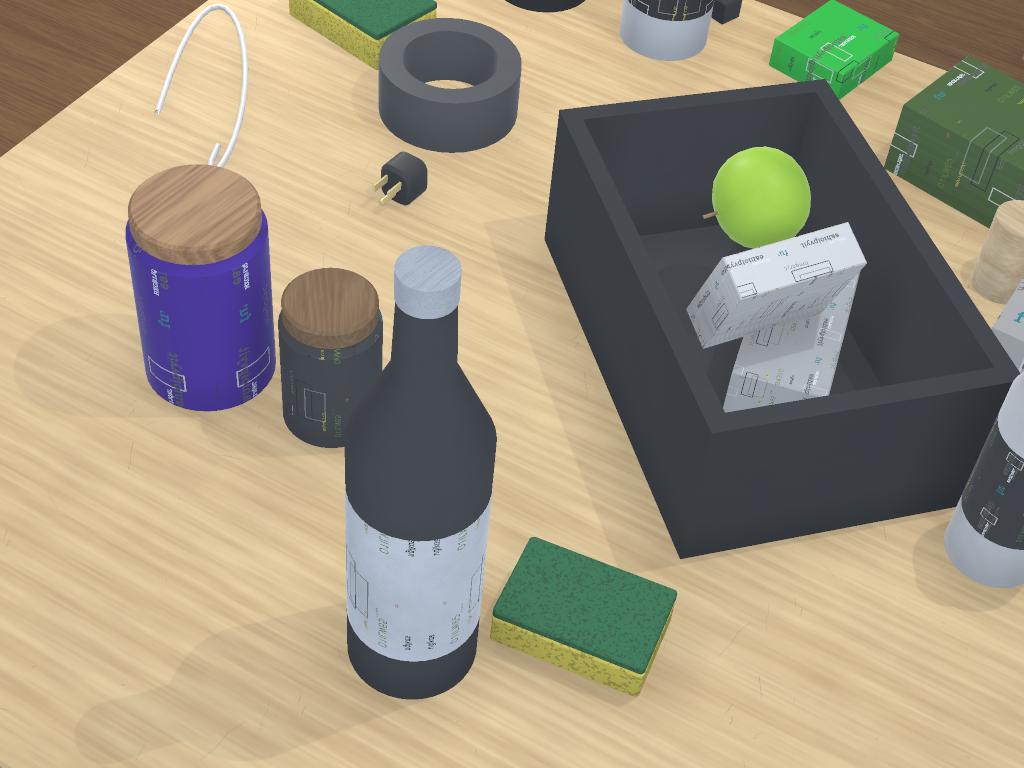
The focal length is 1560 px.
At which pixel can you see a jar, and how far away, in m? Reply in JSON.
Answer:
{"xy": [202, 286], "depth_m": 0.935}

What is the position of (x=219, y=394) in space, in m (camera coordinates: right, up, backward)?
(-0.189, -0.007, -1.007)

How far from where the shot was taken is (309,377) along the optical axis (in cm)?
95.7

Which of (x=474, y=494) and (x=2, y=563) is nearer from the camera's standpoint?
(x=474, y=494)

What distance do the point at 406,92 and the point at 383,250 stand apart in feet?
0.45

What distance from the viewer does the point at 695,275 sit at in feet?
3.75

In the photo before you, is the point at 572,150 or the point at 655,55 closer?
the point at 572,150

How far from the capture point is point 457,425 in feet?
2.44

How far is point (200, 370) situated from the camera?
988mm

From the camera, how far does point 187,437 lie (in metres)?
1.01

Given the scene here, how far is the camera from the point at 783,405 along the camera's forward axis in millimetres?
901

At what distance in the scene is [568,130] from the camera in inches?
41.74

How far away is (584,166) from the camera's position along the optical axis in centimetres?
103.8

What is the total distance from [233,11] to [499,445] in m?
0.52

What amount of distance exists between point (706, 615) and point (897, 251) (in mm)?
278

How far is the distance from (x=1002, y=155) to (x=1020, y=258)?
9.5cm

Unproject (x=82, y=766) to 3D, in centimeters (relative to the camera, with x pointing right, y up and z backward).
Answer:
(-23.3, -20.8, -84.7)

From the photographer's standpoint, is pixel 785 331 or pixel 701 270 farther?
pixel 701 270
